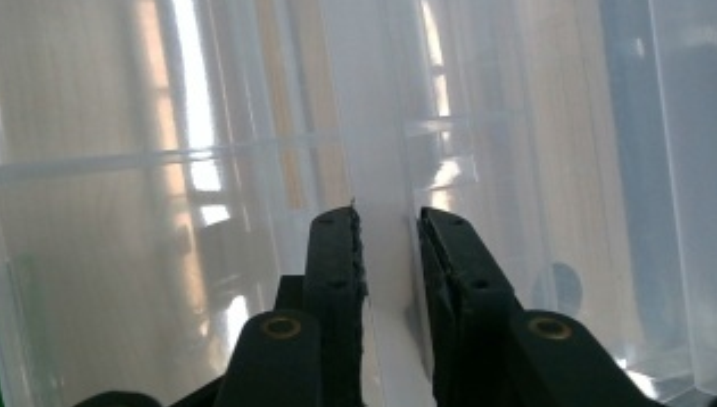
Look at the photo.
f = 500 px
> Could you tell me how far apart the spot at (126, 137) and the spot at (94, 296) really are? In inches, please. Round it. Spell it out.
three inches
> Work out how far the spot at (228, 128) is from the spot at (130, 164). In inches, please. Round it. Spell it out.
two inches
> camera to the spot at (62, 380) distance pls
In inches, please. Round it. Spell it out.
nine inches
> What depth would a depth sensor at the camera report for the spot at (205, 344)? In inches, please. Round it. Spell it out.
ten inches
